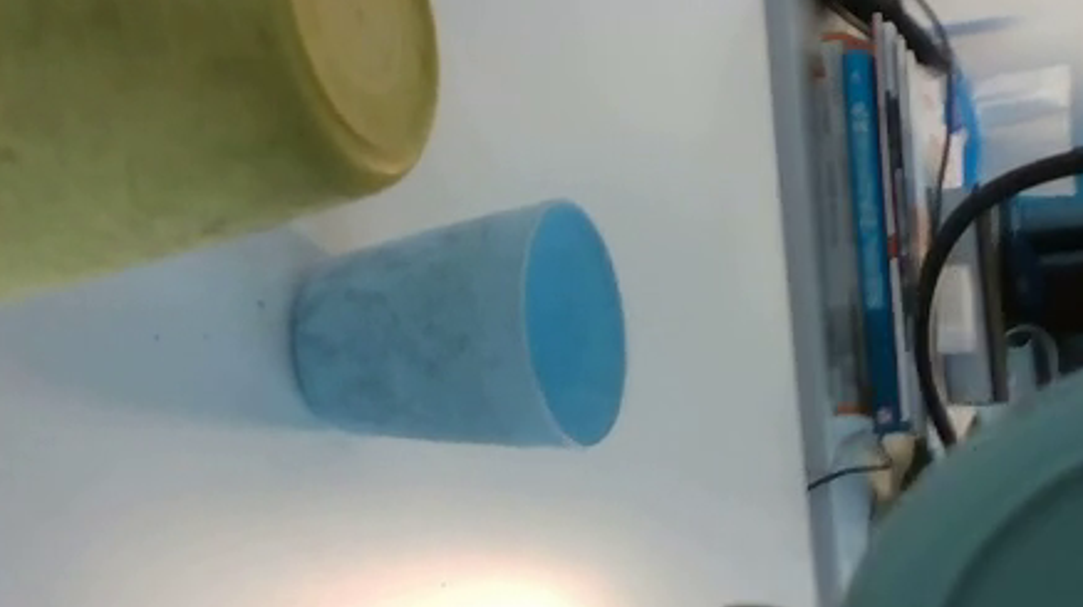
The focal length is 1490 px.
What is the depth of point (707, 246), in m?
0.878
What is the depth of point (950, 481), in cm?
10.9
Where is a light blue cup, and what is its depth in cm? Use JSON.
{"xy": [477, 330], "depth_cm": 43.4}
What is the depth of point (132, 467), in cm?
39.8
